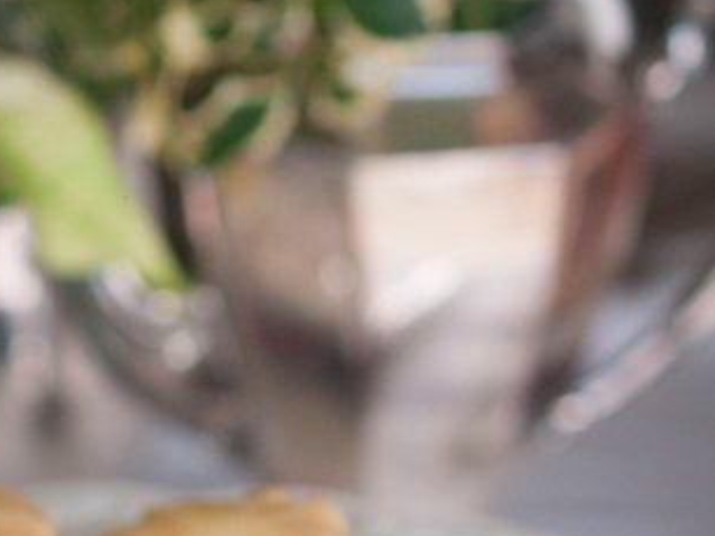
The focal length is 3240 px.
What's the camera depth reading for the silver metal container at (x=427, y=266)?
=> 83.9 centimetres
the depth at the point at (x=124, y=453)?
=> 101.8 centimetres
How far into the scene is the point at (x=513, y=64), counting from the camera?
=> 83.1 centimetres
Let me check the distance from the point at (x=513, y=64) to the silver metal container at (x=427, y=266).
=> 5.6 centimetres
